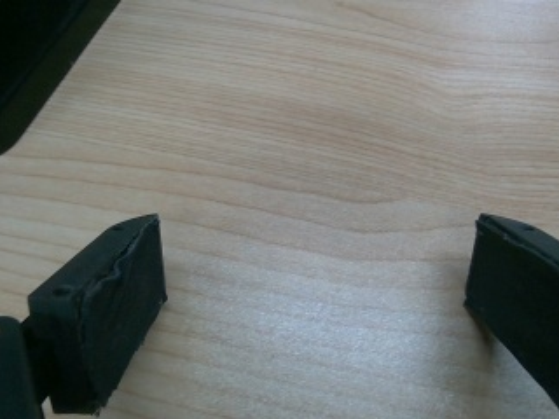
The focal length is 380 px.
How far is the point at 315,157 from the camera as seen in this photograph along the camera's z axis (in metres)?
0.126

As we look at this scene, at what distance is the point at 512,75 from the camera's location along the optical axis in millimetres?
142

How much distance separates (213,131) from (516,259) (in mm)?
99

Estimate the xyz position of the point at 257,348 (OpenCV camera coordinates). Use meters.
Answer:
(-0.005, 0.035, 0.097)

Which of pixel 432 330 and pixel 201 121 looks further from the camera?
pixel 201 121

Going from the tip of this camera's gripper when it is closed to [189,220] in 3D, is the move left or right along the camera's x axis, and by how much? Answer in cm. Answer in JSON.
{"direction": "left", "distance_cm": 3.8}

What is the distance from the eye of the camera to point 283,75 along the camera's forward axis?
5.77 inches

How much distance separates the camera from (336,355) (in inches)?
3.73

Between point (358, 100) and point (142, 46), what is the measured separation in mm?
93

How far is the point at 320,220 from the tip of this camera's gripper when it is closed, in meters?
0.004

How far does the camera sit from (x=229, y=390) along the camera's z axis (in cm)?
9.2

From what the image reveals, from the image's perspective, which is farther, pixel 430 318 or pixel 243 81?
pixel 243 81

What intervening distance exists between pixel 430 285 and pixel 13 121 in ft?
0.479

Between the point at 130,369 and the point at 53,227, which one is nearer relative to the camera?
the point at 130,369

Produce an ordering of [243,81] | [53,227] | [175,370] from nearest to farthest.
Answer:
[175,370] < [53,227] < [243,81]

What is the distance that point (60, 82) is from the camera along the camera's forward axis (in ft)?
0.489

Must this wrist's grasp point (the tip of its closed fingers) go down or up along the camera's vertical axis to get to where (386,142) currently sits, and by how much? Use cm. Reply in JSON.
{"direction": "up", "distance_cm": 2.9}

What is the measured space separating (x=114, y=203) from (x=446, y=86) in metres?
0.124

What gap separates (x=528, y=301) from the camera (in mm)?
69

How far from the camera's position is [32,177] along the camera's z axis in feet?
0.418

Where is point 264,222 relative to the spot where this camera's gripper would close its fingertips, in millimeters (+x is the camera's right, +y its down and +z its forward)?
(-15, -2, 2)

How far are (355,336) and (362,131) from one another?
2.72 inches

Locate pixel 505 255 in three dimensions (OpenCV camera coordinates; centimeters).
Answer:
(4.5, 0.9, 7.4)

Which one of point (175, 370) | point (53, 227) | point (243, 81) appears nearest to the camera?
point (175, 370)

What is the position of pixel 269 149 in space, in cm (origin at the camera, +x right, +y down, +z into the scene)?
(-0.3, -2.0, 12.8)

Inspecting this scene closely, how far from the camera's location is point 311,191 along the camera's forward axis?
0.391 feet

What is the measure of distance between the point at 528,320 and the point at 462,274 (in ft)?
0.116
